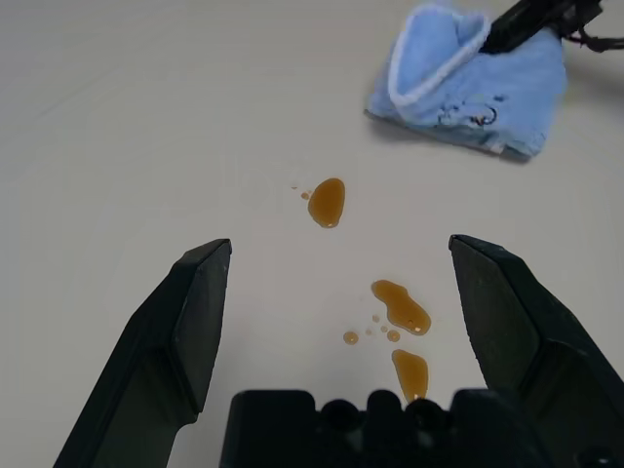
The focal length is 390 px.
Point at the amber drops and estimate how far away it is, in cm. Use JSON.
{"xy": [326, 202], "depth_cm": 33.3}
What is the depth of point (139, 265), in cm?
28.7
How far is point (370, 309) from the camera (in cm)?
26.7
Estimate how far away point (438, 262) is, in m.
0.294
